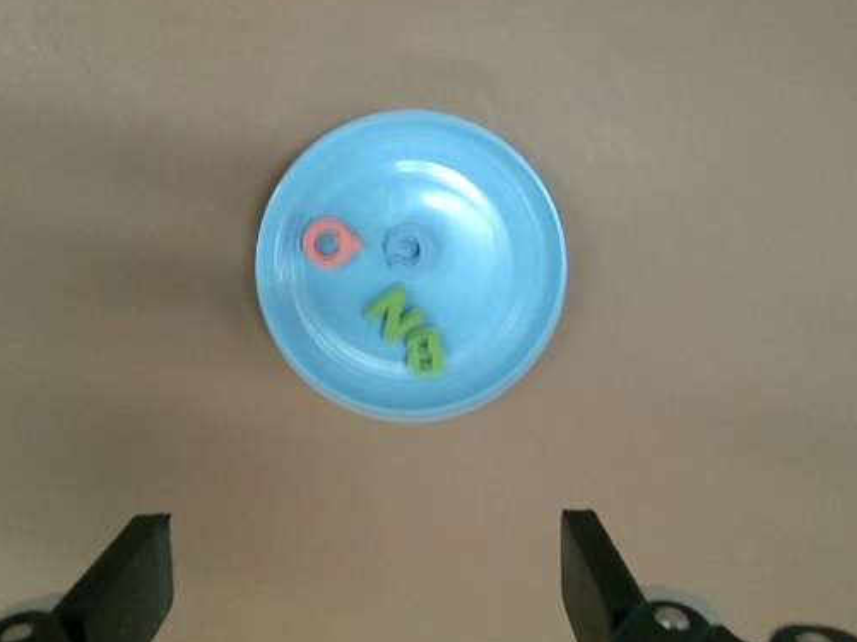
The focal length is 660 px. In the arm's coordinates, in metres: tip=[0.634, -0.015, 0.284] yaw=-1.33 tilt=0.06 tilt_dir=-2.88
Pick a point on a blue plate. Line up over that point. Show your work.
Blue plate: pixel (414, 266)
Going straight down, the gripper lands at: (388, 297)
Offset right in the image ≈ 0.018 m
Offset up in the image ≈ 0.021 m
Image right, in the arm's axes = (cos(yaw), sin(yaw)) = (cos(-1.33), sin(-1.33)) = (0.238, -0.971)
Image up, in the arm's axes = (-sin(yaw), cos(yaw)) = (0.971, 0.238)
Move = offset right · image right + offset up · image up = 0.018 · (0.238, -0.971) + 0.021 · (0.971, 0.238) = (0.025, -0.012) m
Target = tip + move = (0.634, -0.015) + (0.025, -0.012) = (0.659, -0.027) m
Length of the move = √(0.025² + (-0.012)²) = 0.028 m
Lined up before moving (within 0.02 m)? 0.028 ≥ 0.02, so no
